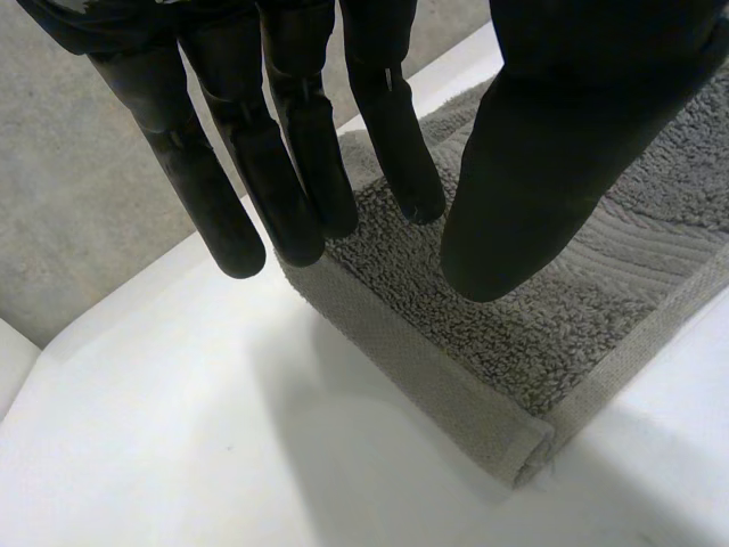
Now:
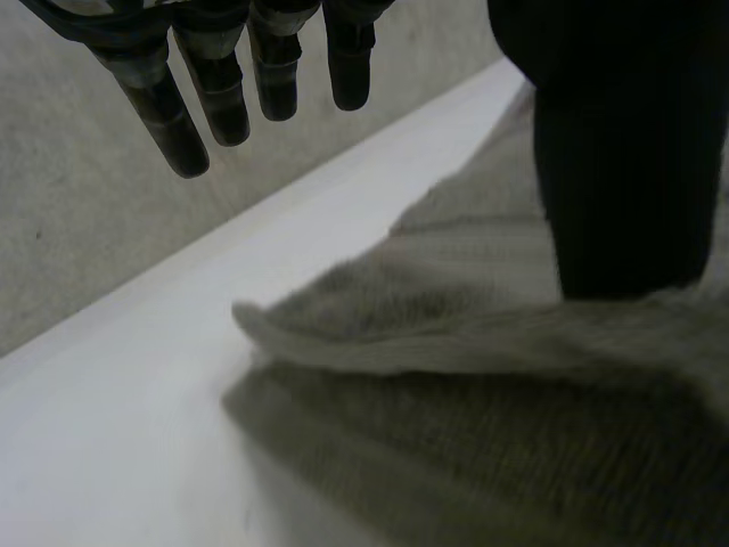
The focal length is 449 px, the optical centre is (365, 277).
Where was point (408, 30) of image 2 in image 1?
out of view
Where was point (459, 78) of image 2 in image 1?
out of view
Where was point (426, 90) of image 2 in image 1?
out of view
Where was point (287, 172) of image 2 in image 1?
[441, 41]
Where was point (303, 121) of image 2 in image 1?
out of view
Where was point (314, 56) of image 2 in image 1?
out of view
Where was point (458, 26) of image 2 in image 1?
out of view
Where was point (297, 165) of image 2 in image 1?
[451, 33]
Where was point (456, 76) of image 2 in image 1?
out of view
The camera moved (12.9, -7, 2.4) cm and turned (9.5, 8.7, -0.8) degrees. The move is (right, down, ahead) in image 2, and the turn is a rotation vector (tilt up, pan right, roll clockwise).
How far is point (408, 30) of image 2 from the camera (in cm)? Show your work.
Same point in image 1: out of view, so can't triangulate
Depth ≈ 73.5 cm
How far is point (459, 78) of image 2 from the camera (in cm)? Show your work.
Same point in image 1: out of view, so can't triangulate
Depth ≈ 80.4 cm
